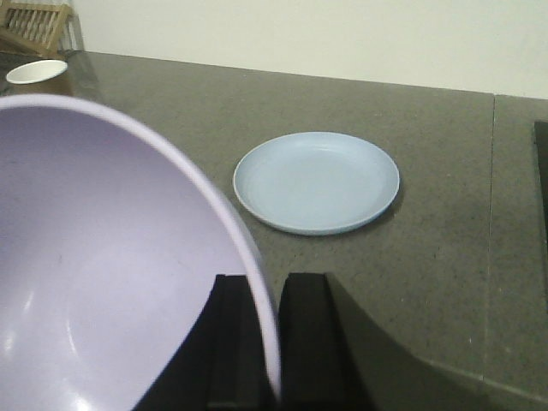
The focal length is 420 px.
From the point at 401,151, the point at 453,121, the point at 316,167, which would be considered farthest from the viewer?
the point at 453,121

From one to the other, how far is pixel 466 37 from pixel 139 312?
802mm

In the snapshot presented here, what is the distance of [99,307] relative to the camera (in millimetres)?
157

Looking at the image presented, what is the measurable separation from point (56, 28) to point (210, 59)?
0.386 m

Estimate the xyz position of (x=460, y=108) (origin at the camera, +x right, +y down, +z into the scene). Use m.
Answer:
(0.332, -0.149, 0.770)

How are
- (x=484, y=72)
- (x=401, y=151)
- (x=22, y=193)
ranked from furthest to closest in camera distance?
(x=484, y=72), (x=401, y=151), (x=22, y=193)

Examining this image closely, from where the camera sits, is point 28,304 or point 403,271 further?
point 403,271

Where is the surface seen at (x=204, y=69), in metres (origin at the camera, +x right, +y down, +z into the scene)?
(-0.165, -0.285, 1.001)

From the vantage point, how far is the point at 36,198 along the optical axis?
14.3 cm

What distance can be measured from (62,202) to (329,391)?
112 millimetres

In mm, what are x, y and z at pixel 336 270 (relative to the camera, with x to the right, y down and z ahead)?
(70, 89, 481)

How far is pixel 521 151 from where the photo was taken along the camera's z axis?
2.134 ft

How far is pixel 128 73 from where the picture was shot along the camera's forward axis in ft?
3.303

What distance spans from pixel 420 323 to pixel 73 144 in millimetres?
385

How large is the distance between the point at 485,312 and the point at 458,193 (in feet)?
0.634

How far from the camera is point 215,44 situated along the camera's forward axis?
0.991 metres

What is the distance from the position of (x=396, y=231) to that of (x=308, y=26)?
533mm

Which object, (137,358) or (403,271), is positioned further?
(403,271)

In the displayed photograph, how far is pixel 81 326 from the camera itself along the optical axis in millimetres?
157

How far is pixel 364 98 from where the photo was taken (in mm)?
829

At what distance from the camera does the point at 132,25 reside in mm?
1054

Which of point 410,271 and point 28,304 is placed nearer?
point 28,304

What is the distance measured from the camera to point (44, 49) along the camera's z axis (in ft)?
3.384
